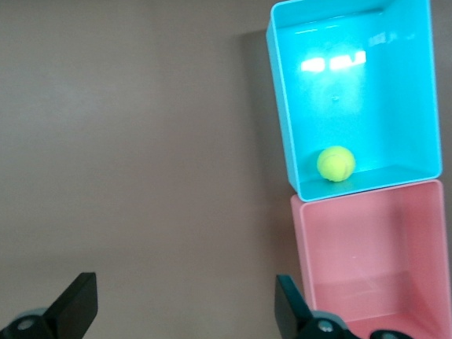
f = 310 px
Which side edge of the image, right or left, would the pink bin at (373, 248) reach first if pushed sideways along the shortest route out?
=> right
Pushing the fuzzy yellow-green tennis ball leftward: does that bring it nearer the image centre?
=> yes
